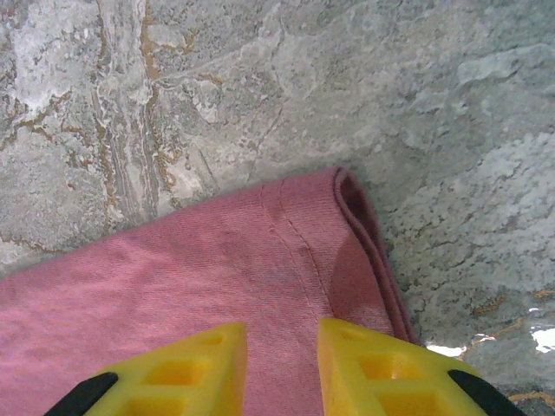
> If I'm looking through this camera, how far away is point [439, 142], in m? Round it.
About 0.08 metres.
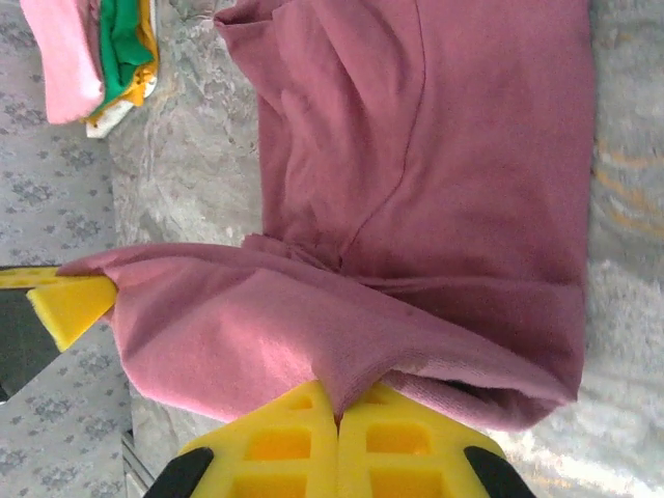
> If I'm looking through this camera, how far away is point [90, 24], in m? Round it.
About 0.42 metres.
